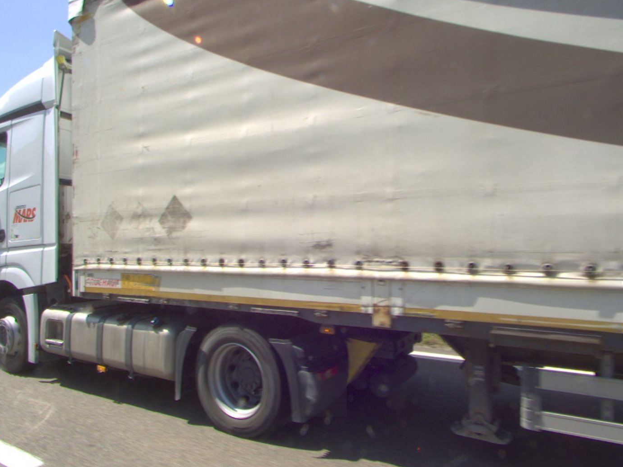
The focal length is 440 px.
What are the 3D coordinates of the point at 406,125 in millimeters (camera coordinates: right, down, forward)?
(609, -668, 2855)

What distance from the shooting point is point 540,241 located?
2.46 meters

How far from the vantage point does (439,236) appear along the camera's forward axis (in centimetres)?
273

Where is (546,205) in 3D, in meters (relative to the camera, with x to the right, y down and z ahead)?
(1.29, -0.15, 2.43)

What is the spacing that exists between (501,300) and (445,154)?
905 mm

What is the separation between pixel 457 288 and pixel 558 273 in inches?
21.3

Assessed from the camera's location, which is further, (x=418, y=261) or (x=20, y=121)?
(x=20, y=121)

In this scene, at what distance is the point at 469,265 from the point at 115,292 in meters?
3.23

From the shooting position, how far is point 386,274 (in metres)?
2.87

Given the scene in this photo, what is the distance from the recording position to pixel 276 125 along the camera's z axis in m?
3.30

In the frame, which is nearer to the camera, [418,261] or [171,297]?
[418,261]

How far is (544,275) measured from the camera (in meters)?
2.45

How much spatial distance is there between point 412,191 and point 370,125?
52cm

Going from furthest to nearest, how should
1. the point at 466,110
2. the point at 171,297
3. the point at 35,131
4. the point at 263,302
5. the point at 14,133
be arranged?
the point at 14,133 → the point at 35,131 → the point at 171,297 → the point at 263,302 → the point at 466,110

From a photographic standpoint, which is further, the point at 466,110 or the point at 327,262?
the point at 327,262

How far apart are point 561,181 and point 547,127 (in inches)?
12.0

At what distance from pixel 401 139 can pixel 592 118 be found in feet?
3.41

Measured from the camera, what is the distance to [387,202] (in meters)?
2.89

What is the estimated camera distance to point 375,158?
2.95 metres

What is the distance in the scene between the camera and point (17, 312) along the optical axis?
209 inches

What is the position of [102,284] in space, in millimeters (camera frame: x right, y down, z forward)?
(-2034, 481, 4281)

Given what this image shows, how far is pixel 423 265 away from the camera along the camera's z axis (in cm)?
275

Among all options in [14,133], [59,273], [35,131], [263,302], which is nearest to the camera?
[263,302]
